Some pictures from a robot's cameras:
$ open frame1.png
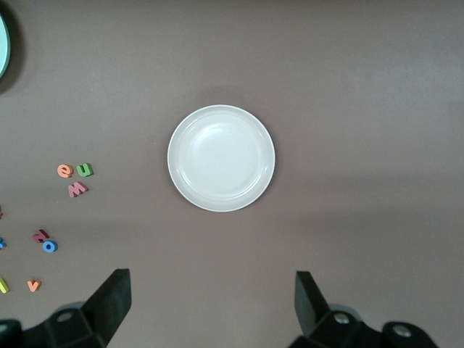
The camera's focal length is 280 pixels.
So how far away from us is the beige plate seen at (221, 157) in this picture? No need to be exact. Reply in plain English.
Maybe 21 inches.
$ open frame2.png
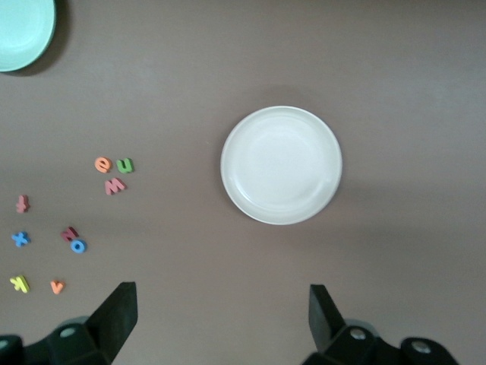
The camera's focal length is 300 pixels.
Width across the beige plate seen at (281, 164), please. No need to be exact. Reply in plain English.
Best guess: 8 inches.
